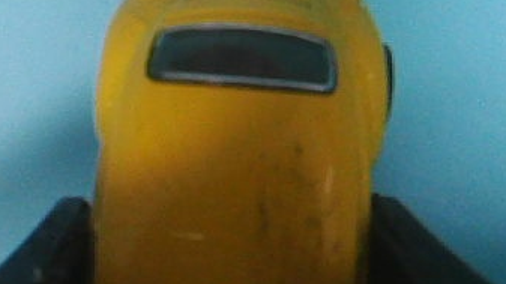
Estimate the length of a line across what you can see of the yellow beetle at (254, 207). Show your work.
True size ~ 3.6 cm
Opposite edges: (95, 195), (369, 217)
Size in pixels = sqrt((369 - 95)**2 + (217 - 195)**2) = 275 px
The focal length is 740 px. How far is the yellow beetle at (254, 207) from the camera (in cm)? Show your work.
Distance = focal length * true size / size in pixels = 740 * 3.6 / 275 = 9.7 cm
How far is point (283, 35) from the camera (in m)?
0.10
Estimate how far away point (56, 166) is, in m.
0.17
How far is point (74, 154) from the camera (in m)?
0.17
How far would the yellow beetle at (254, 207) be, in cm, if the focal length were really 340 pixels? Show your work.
Distance = focal length * true size / size in pixels = 340 * 3.6 / 275 = 4.5 cm
